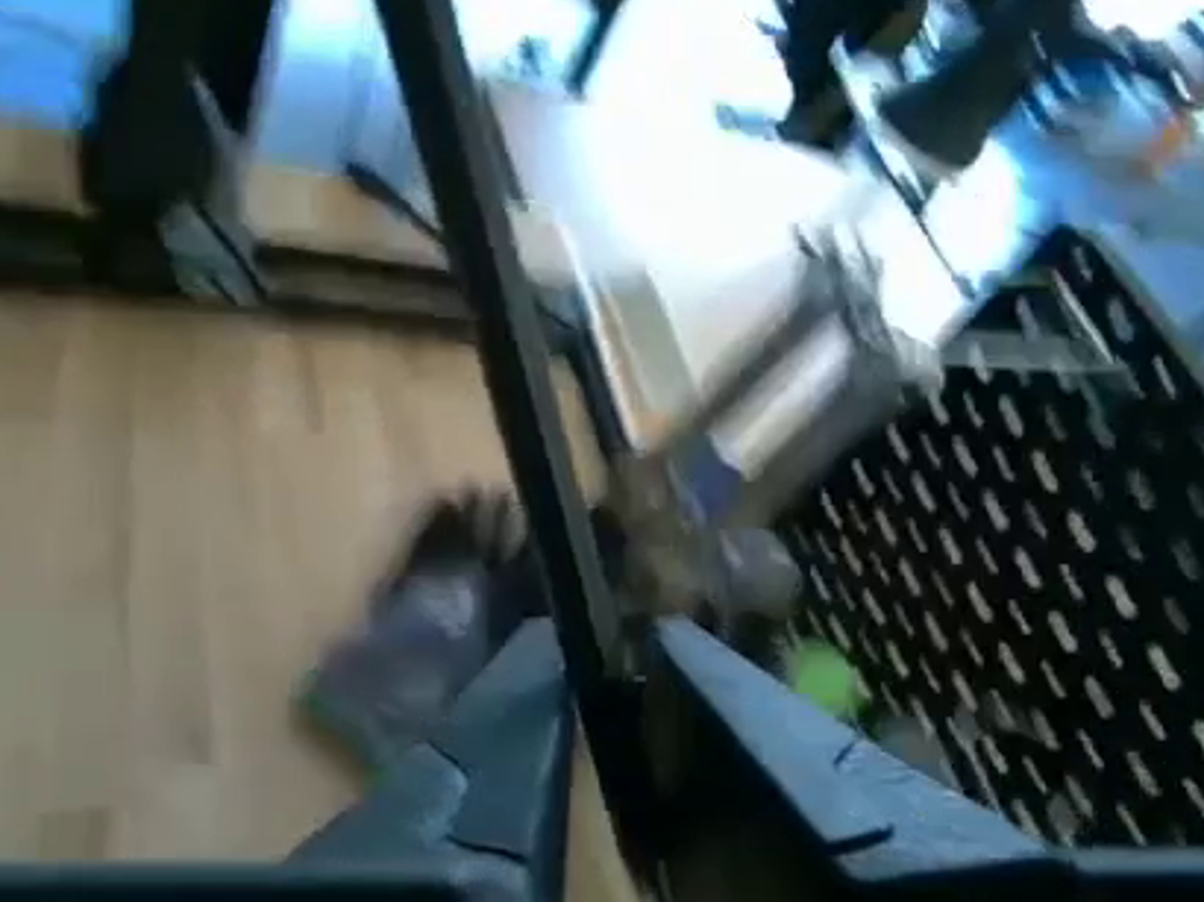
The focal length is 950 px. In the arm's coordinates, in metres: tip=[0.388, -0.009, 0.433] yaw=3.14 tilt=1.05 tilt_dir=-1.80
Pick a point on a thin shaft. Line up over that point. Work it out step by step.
Thin shaft: at (585, 647)
Going straight down, the gripper lands: below the image
Gap right in the image ≈ -0.009 m
Gap up in the image ≈ -0.006 m (measured in the arm's xy plane; from this camera angle, the point appears above the landing spot)
Image right, in the arm's axes = (cos(yaw), sin(yaw)) = (cos(3.14), sin(3.14)) = (-1.000, 0.002)
Image up, in the arm's axes = (-sin(yaw), cos(yaw)) = (-0.002, -1.000)
Move = gap right × image right + gap up × image up = -0.009 × (-1.000, 0.002) + (-0.006) × (-0.002, -1.000) = (0.009, 0.006) m
Target = tip + move = (0.388, -0.009) + (0.009, 0.006) = (0.397, -0.003) m
Length of the move = √(0.009² + 0.006²) = 0.011 m
Lined up to begin with (within 0.02 m)? 0.011 < 0.02, so yes
